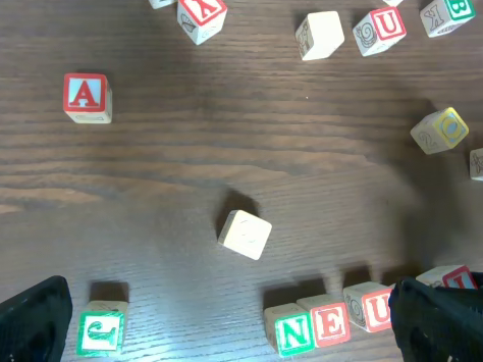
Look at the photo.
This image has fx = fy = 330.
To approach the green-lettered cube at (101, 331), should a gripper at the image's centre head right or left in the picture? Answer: left
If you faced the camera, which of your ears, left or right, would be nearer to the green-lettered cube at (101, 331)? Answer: right
